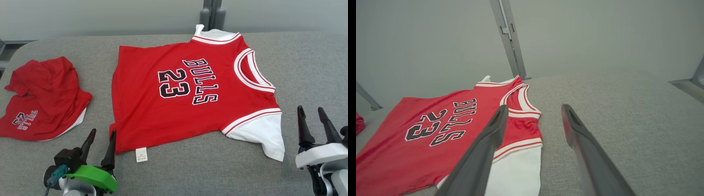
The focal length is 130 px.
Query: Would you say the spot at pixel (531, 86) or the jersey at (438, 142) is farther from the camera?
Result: Probably the spot at pixel (531, 86).
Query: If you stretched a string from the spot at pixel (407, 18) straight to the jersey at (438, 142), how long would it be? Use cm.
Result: Estimated: 63.8 cm.
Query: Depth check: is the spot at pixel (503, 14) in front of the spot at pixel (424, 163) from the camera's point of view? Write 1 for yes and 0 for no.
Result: 0
